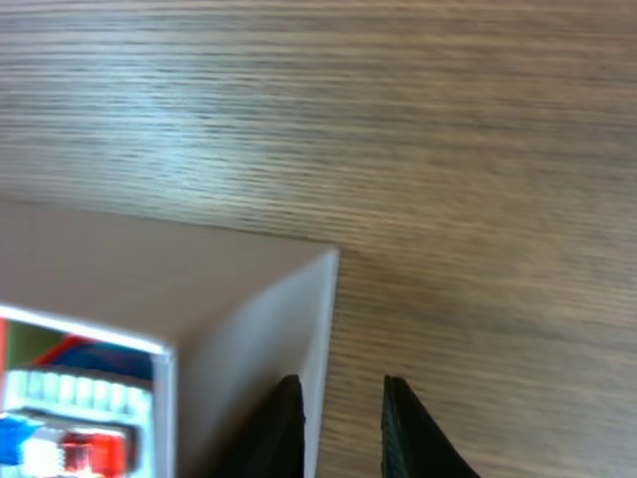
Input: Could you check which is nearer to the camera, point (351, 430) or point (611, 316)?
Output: point (611, 316)
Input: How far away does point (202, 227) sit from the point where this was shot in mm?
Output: 154
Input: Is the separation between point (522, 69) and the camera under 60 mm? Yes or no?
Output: No
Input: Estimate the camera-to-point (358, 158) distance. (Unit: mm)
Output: 138
